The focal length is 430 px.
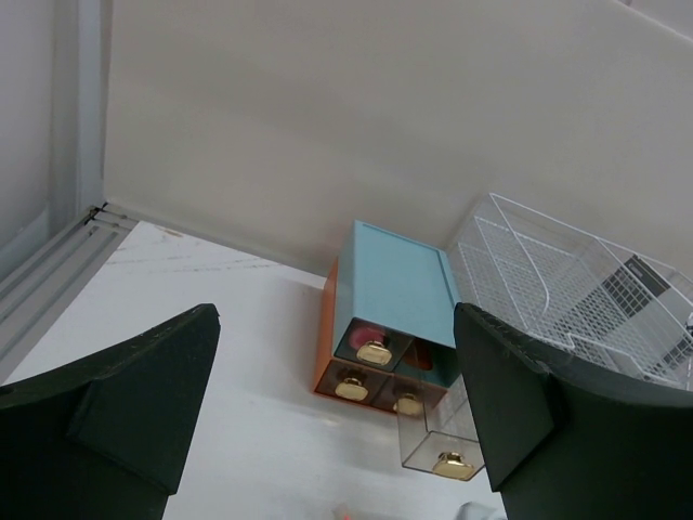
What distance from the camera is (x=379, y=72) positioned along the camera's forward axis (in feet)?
1.982

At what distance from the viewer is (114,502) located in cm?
8.6

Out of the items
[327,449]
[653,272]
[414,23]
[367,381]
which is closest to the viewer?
[327,449]

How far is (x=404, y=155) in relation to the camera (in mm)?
673

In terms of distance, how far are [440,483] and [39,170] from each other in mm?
757

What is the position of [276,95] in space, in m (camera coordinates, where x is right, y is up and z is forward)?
(-0.108, 0.252, 0.626)

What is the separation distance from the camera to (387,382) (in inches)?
20.96

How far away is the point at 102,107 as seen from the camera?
2.160 feet

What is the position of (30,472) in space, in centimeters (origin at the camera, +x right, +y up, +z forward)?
(-4.9, -3.1, 6.4)

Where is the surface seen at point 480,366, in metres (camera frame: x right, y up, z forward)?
(0.036, -0.028, 0.118)

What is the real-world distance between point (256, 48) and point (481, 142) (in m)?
0.361

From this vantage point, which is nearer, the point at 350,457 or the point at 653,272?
the point at 350,457

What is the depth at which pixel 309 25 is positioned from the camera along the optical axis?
1.880 feet

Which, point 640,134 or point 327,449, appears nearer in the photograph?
point 327,449

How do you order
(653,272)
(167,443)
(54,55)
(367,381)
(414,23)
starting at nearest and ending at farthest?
(167,443) < (367,381) < (414,23) < (54,55) < (653,272)

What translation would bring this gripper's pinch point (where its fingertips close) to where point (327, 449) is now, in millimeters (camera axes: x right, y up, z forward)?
(-20, -199, 348)

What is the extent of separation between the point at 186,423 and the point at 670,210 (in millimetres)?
851

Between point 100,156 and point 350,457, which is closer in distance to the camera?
point 350,457

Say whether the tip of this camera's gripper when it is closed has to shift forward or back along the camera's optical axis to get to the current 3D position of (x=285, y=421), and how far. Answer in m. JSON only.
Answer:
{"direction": "forward", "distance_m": 0.356}

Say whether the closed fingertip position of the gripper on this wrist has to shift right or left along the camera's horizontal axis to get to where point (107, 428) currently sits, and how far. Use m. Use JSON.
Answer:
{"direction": "left", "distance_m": 0.042}

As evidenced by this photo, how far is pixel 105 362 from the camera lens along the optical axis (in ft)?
0.302

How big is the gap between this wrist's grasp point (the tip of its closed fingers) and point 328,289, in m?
0.535

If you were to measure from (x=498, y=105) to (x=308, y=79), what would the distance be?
11.17 inches

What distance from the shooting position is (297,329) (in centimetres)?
63.5

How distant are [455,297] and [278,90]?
1.294ft

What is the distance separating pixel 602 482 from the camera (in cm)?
6.4

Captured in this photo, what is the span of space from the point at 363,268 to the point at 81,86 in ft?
1.706
